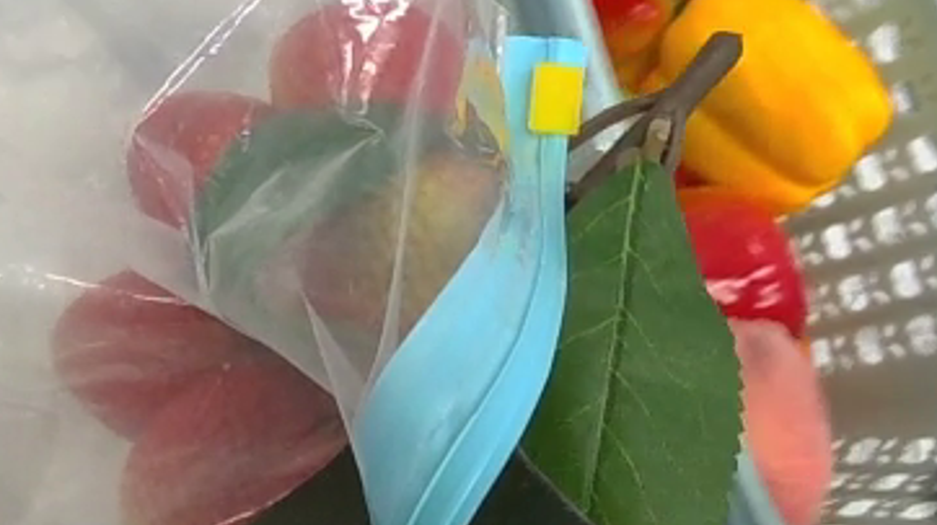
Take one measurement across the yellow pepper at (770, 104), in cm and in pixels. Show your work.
True size: about 8.2 cm
Endpoints: (681, 15), (842, 176)
Size in pixels = sqrt((842 - 681)^2 + (176 - 15)^2) = 228 px
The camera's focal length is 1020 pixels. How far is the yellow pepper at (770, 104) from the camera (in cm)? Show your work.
Depth = focal length * true size / size in pixels = 1020 * 8.2 / 228 = 36.7 cm
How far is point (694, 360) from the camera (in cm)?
15.6
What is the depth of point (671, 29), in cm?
37.2
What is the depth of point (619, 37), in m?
0.375
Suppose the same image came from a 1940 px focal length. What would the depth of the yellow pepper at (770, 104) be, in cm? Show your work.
Depth = focal length * true size / size in pixels = 1940 * 8.2 / 228 = 69.8 cm
